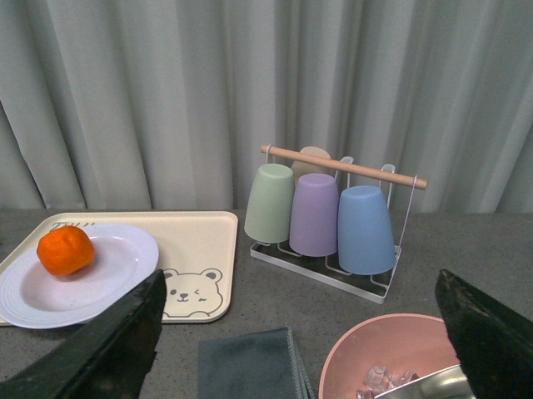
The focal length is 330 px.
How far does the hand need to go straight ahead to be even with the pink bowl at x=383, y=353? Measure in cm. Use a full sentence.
Counting only the direction the gripper points, the pink bowl at x=383, y=353 is ahead of the jaw tips by 14.8 cm.
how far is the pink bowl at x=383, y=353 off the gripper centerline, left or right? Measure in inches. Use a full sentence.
Relative to the jaws, the side-to-side position of the pink bowl at x=383, y=353 is 4.5 in right.
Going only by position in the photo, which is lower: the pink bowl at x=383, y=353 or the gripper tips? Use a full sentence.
The pink bowl at x=383, y=353 is lower in the photo.
